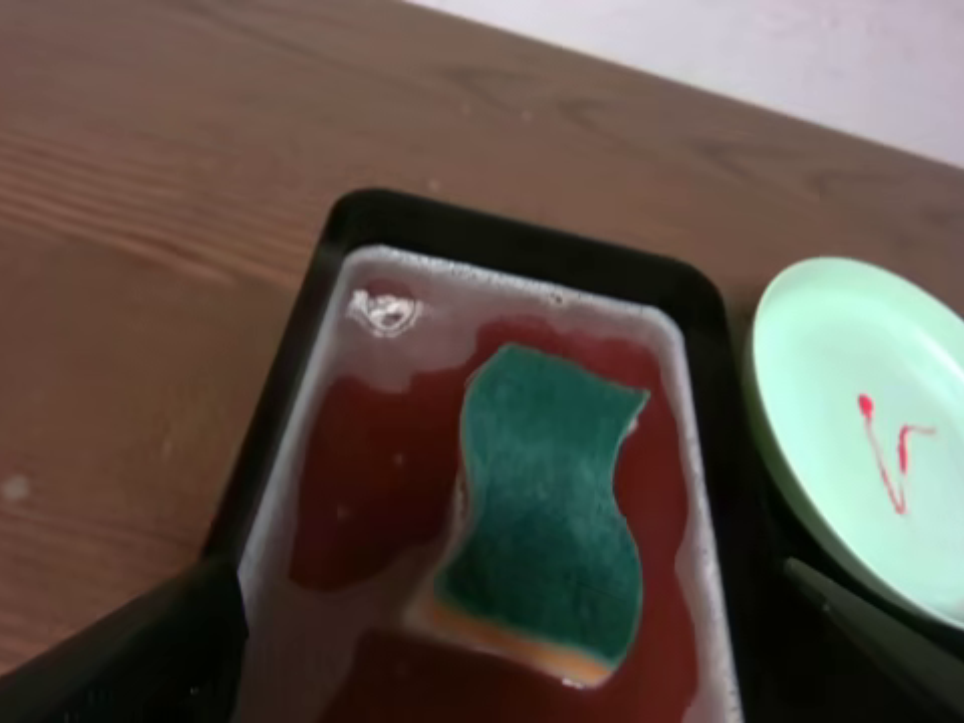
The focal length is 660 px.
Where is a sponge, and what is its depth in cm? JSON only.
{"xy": [531, 593], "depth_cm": 21.4}
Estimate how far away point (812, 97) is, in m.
0.564
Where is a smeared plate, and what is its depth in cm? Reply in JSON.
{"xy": [906, 440], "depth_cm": 31.4}
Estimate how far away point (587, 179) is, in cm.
42.9
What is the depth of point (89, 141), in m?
0.335
